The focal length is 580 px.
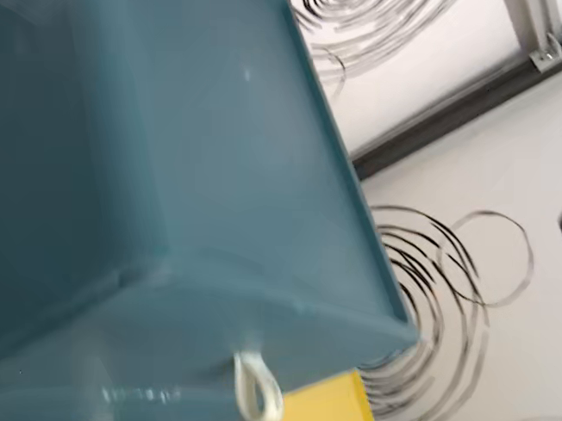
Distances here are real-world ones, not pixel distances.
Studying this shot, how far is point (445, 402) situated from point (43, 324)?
75.4 centimetres

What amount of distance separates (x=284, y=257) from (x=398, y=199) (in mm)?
743

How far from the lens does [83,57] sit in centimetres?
14.3

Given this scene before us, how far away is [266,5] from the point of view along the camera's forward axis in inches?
11.63

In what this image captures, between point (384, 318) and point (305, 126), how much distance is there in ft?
0.288

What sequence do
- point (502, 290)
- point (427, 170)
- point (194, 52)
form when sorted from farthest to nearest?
point (427, 170)
point (502, 290)
point (194, 52)

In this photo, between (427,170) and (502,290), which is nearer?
(502,290)

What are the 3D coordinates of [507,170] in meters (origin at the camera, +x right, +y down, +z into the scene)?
(0.301, -0.051, 0.844)

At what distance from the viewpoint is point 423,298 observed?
0.851m

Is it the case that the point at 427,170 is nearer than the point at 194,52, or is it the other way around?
the point at 194,52

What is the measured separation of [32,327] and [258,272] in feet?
0.206

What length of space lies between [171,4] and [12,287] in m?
0.104

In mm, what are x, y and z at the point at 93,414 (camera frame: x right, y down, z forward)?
(-70, 70, 204)

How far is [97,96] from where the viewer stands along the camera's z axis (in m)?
0.138

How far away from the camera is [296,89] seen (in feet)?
0.937

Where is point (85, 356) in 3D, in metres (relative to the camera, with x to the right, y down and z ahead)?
(-0.053, 0.037, 0.148)

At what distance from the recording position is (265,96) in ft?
0.783

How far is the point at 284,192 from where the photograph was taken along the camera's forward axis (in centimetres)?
20.9

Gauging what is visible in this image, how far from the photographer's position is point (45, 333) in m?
0.128

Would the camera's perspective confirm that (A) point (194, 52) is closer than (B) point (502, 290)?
Yes

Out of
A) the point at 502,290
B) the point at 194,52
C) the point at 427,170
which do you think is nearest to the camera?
the point at 194,52

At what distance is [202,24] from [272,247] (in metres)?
0.084

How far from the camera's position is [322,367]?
25.7 centimetres
